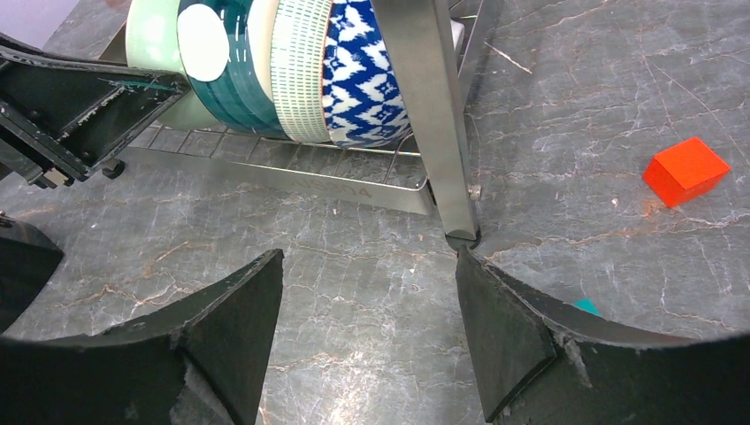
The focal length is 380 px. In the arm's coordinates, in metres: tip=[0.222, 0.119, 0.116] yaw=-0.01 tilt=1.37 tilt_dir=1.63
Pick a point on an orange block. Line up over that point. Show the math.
Orange block: pixel (685, 170)
Going straight down, the gripper lands at: (425, 315)
Offset right in the picture ~ 0.152 m
Offset up in the picture ~ 0.063 m
Picture right, in the arm's axes = (cos(yaw), sin(yaw)) = (cos(-0.01), sin(-0.01)) = (1.000, -0.010)
Picture up, in the arm's axes = (-sin(yaw), cos(yaw)) = (0.010, 1.000)
Move = offset right * picture right + offset up * picture up = 0.152 * (1.000, -0.010) + 0.063 * (0.010, 1.000) = (0.153, 0.061) m
Goal = tip + move = (0.222, 0.119) + (0.153, 0.061) = (0.375, 0.180) m
Distance to move = sqrt(0.153**2 + 0.061**2) = 0.165 m
Lined up already (within 0.02 m)? 0.165 >= 0.02, so no
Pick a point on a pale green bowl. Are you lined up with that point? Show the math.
Pale green bowl: pixel (152, 49)
Going straight down, the gripper lands at: (425, 315)
Offset right in the picture ~ -0.132 m
Offset up in the picture ~ 0.140 m
Picture right, in the arm's axes = (cos(yaw), sin(yaw)) = (cos(-0.01), sin(-0.01)) = (1.000, -0.010)
Picture up, in the arm's axes = (-sin(yaw), cos(yaw)) = (0.010, 1.000)
Move = offset right * picture right + offset up * picture up = -0.132 * (1.000, -0.010) + 0.140 * (0.010, 1.000) = (-0.131, 0.141) m
Goal = tip + move = (0.222, 0.119) + (-0.131, 0.141) = (0.091, 0.260) m
Distance to move = sqrt((-0.131)**2 + 0.141**2) = 0.192 m
Lined up (within 0.02 m)? 0.192 >= 0.02, so no
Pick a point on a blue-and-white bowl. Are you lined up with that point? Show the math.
Blue-and-white bowl: pixel (363, 102)
Going straight down, the gripper lands at: (425, 315)
Offset right in the picture ~ -0.006 m
Offset up in the picture ~ 0.084 m
Picture right, in the arm's axes = (cos(yaw), sin(yaw)) = (cos(-0.01), sin(-0.01)) = (1.000, -0.010)
Picture up, in the arm's axes = (-sin(yaw), cos(yaw)) = (0.010, 1.000)
Move = offset right * picture right + offset up * picture up = -0.006 * (1.000, -0.010) + 0.084 * (0.010, 1.000) = (-0.005, 0.084) m
Goal = tip + move = (0.222, 0.119) + (-0.005, 0.084) = (0.217, 0.203) m
Distance to move = sqrt((-0.005)**2 + 0.084**2) = 0.084 m
Lined up (within 0.02 m)? 0.084 >= 0.02, so no
